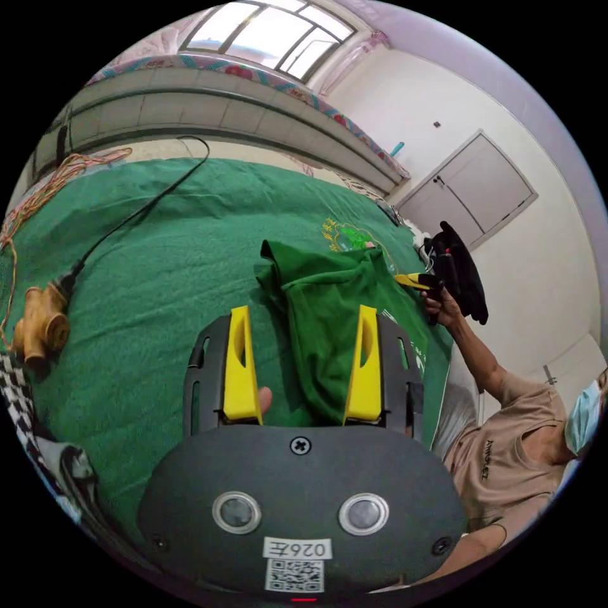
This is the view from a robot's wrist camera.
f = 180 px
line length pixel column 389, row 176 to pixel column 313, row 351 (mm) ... 2925
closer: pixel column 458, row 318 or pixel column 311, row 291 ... pixel column 311, row 291
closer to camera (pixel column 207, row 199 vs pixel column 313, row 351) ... pixel column 313, row 351
